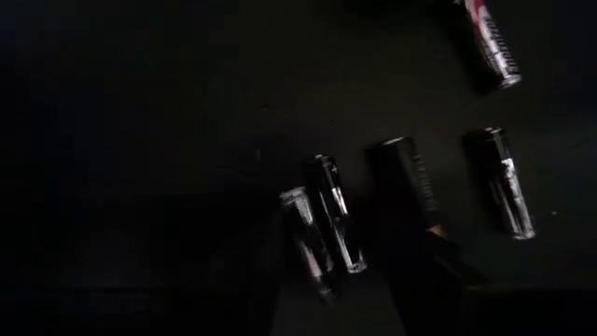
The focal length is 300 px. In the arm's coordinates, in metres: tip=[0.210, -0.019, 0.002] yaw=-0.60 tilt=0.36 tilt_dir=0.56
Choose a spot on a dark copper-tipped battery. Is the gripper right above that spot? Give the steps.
Dark copper-tipped battery: pixel (299, 218)
Going straight down, the gripper lands at: (328, 223)
Error right in the image ≈ -0.010 m
Error up in the image ≈ 0.002 m
Image right, in the arm's axes = (cos(yaw), sin(yaw)) = (cos(-0.60), sin(-0.60)) = (0.825, -0.565)
Image up, in the arm's axes = (-sin(yaw), cos(yaw)) = (0.565, 0.825)
Move = error right × image right + error up × image up = -0.010 × (0.825, -0.565) + 0.002 × (0.565, 0.825) = (-0.007, 0.007) m
Goal = tip + move = (0.210, -0.019) + (-0.007, 0.007) = (0.203, -0.012) m
Distance to move = √((-0.007)² + 0.007²) = 0.010 m
Lined up (within 0.02 m)? 0.010 < 0.02, so yes
